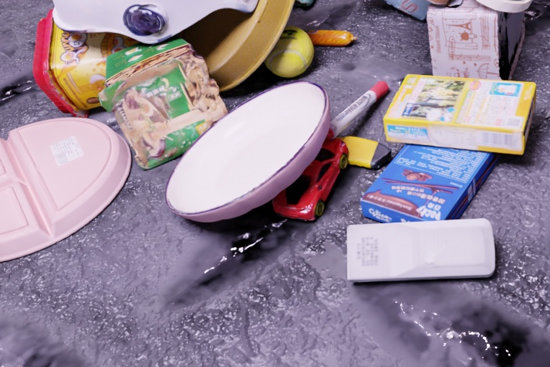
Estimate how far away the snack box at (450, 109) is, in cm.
71.9
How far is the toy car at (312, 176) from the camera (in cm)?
70.9
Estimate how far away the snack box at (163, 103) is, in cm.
80.1
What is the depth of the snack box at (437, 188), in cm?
69.5
